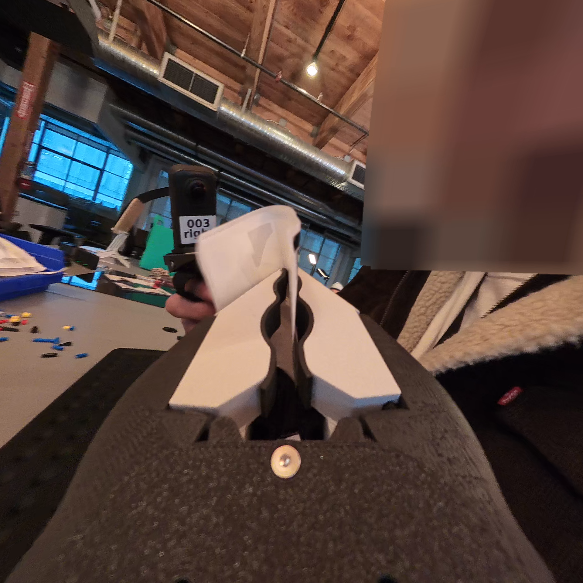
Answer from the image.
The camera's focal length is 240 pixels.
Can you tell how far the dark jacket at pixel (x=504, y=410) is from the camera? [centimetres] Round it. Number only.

15

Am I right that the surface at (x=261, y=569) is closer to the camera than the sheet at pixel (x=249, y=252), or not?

Yep

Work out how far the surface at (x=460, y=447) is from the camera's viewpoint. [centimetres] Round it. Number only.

6

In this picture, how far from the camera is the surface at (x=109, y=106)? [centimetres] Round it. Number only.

444

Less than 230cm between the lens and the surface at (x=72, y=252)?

Yep

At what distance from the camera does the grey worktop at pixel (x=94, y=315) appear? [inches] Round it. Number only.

21

